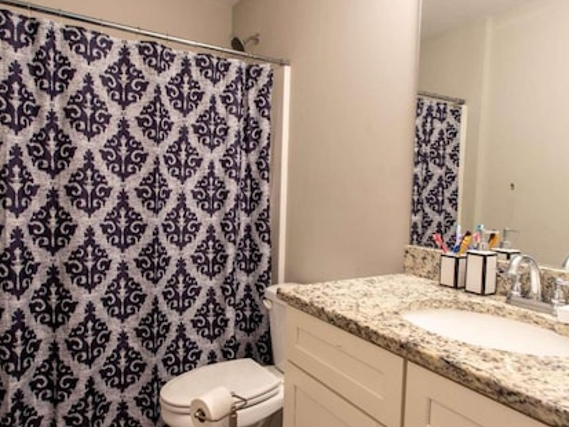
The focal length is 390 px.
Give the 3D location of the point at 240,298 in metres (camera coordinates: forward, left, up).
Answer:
(2.03, 0.23, -0.44)

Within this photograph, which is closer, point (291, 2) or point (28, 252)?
point (28, 252)

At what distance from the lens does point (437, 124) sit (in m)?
1.37

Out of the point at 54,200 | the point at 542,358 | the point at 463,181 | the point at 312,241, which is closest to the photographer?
the point at 542,358

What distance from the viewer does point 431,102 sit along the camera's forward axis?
4.49 ft

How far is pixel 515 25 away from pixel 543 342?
883 mm

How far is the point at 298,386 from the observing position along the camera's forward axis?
108 centimetres

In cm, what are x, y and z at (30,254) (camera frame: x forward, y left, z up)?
(154, 99, -16)

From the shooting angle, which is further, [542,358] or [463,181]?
[463,181]

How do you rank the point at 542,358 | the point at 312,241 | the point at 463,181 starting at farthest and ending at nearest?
the point at 312,241
the point at 463,181
the point at 542,358

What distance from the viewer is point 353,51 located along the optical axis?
161 cm

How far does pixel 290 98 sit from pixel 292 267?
873 millimetres

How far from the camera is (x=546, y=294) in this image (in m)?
1.06

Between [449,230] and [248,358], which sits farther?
[248,358]

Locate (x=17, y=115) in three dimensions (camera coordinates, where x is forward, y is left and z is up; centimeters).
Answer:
(150, 101, 37)

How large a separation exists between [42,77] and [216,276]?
1.12m

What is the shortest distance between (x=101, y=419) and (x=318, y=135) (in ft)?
5.17

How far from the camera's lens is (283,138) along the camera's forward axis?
2.04 m

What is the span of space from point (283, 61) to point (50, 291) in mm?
1501

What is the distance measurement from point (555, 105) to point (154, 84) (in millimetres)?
1503

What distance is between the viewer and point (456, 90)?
131 cm

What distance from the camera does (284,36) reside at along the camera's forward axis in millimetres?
2043

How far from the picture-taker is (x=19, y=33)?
149 centimetres
